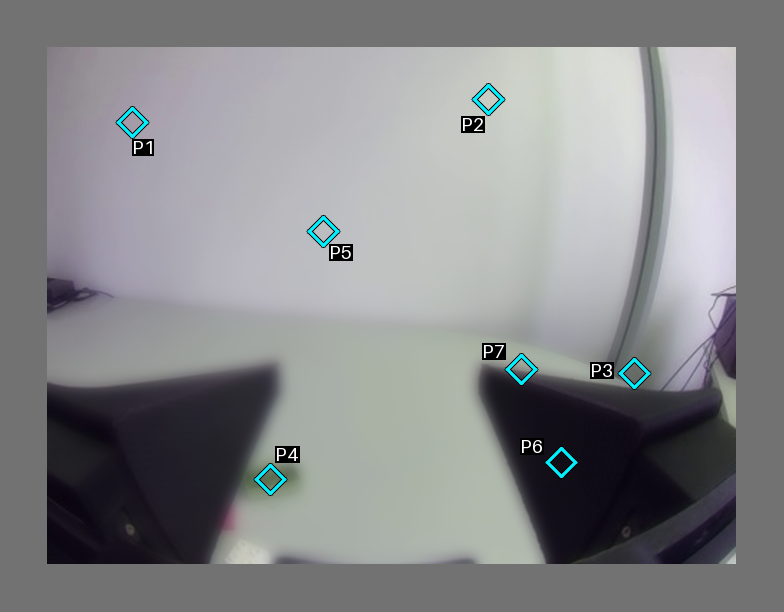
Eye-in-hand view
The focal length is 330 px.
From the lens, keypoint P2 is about 627 mm away.
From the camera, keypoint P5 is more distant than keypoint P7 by 105 mm.
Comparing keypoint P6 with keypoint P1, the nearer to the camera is keypoint P6.
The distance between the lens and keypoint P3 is 901 mm.
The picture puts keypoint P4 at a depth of 312 mm.
